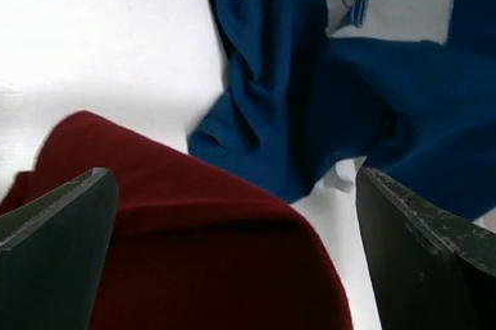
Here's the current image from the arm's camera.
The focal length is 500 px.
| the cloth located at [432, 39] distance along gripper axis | 321 millimeters |
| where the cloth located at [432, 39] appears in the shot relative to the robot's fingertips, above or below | above |
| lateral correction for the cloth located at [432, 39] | right |
